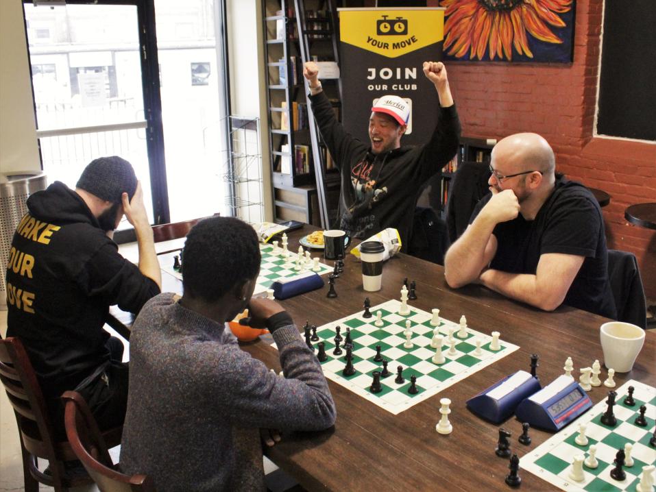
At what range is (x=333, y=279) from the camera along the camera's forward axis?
2504mm

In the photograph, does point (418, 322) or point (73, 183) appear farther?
point (73, 183)

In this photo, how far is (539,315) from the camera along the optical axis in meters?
2.20

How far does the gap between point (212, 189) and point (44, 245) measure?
4.68 metres

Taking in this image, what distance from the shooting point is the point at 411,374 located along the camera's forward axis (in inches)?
72.5

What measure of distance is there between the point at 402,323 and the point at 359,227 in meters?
1.34

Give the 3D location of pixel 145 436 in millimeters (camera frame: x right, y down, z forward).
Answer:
(-396, 414, 1442)

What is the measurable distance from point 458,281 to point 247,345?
2.75ft

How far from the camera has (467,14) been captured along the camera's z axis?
5238 millimetres

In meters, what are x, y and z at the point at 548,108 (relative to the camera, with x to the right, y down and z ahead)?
(1.62, -1.01, 4.88)

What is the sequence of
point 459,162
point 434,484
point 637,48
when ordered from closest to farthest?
1. point 434,484
2. point 637,48
3. point 459,162

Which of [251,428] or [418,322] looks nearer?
[251,428]

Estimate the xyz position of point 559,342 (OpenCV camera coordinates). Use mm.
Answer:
(694, 289, 1997)

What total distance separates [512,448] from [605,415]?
0.27 m

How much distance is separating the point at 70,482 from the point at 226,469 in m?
0.92

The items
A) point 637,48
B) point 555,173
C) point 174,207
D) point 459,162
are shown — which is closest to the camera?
point 555,173

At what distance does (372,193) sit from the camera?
339 cm

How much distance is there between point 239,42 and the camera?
5.93m

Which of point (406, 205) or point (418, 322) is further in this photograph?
point (406, 205)

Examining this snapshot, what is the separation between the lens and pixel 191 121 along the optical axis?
6.37m

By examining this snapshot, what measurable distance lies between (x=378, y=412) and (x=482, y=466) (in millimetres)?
311

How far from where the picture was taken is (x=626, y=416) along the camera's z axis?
161 centimetres

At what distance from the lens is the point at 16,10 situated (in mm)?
4711
